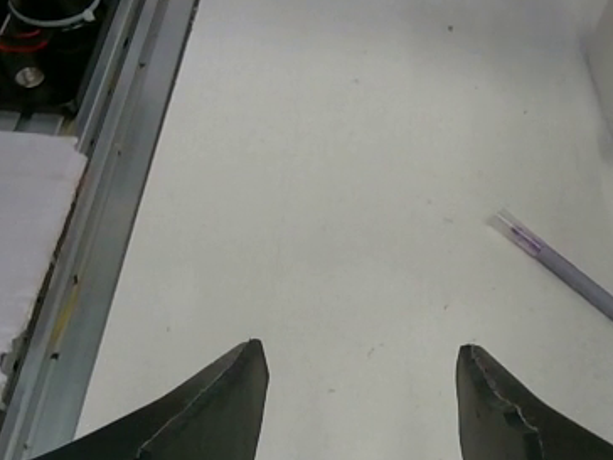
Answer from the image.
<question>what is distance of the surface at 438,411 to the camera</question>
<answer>About 14.2 in.</answer>
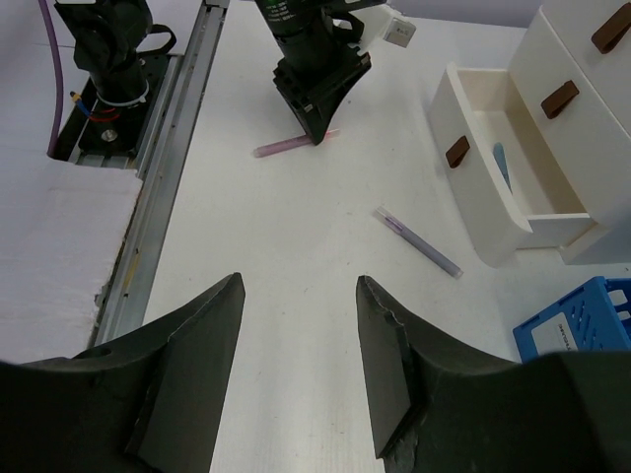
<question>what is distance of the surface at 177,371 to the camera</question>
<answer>About 3.1 in.</answer>
